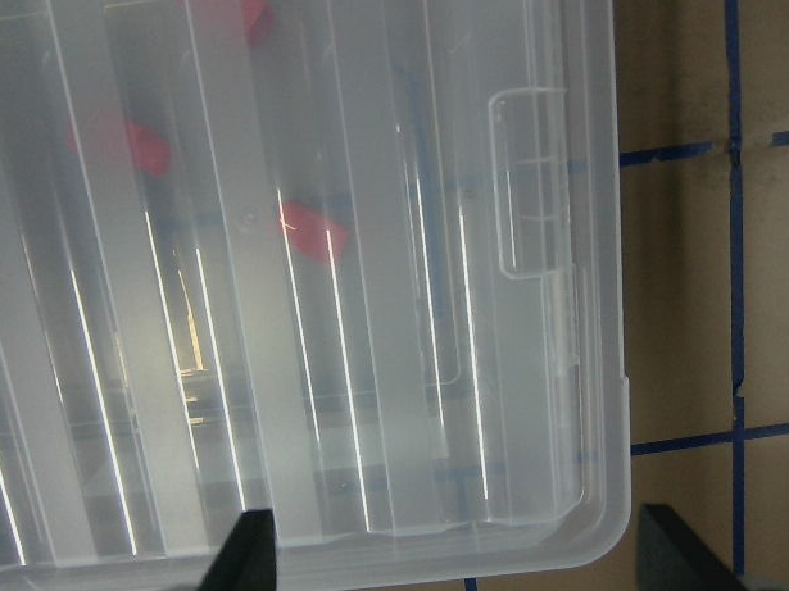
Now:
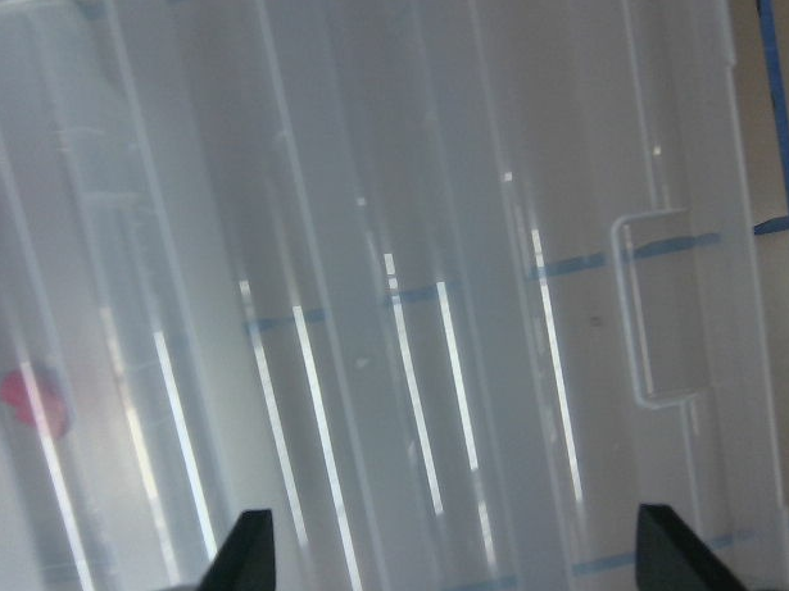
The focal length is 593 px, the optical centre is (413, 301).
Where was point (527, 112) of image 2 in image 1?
out of view
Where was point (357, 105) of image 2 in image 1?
out of view
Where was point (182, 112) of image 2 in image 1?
out of view
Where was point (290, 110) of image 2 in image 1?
out of view
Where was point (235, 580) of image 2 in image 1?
on the gripper
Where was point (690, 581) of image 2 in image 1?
on the gripper
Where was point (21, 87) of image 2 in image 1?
out of view
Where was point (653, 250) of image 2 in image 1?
out of view
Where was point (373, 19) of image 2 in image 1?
out of view
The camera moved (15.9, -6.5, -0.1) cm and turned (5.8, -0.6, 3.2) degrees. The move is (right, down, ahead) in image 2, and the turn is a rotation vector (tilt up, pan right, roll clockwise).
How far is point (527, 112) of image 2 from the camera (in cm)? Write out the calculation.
Same point in image 1: out of view, so can't triangulate
Depth ~ 44.0 cm
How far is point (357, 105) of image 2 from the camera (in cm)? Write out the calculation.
Same point in image 1: out of view, so can't triangulate
Depth ~ 43.7 cm
